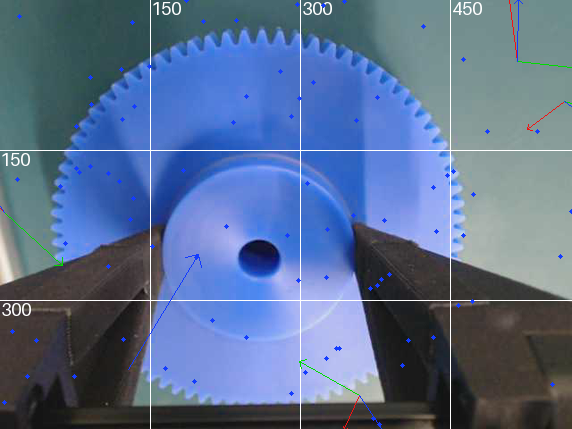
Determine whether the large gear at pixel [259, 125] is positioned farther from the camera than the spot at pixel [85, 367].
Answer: yes
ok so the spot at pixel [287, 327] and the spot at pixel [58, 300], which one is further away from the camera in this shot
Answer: the spot at pixel [287, 327]
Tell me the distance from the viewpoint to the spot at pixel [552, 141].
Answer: 19.0 cm
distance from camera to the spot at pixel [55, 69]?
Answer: 18.0 cm
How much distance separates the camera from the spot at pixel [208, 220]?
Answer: 16.7 cm
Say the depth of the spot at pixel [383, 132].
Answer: 16.9 cm
